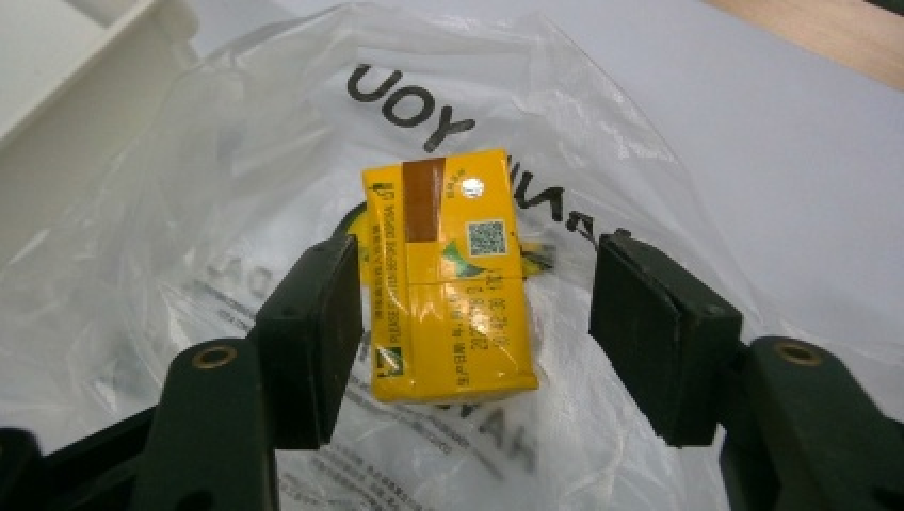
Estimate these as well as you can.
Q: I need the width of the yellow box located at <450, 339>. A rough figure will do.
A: 4 centimetres
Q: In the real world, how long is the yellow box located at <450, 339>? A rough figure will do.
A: 6 centimetres
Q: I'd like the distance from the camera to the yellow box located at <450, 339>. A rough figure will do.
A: 11 centimetres
